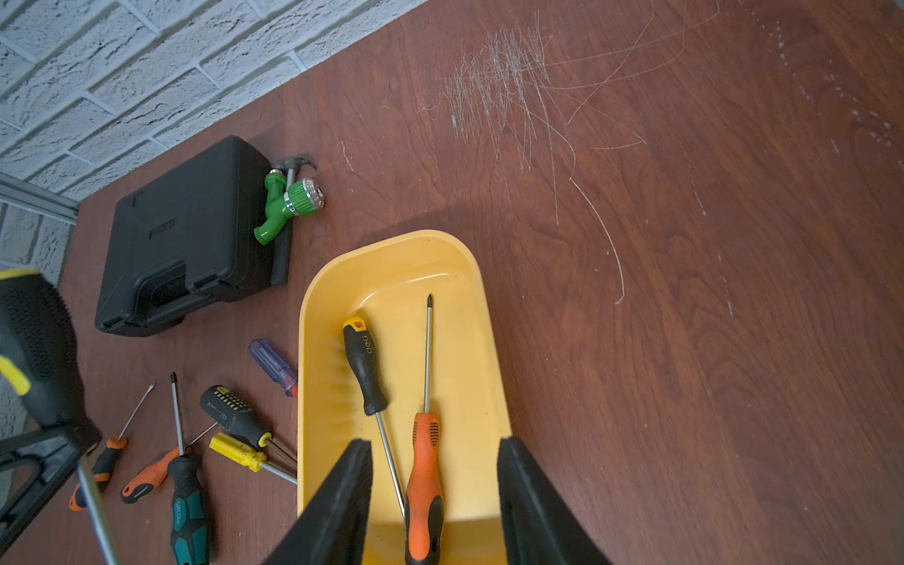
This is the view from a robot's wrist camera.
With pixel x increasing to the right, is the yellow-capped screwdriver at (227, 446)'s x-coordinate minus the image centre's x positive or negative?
Negative

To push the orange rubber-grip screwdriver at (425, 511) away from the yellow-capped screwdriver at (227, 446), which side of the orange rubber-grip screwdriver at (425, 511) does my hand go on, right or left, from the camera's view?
Left

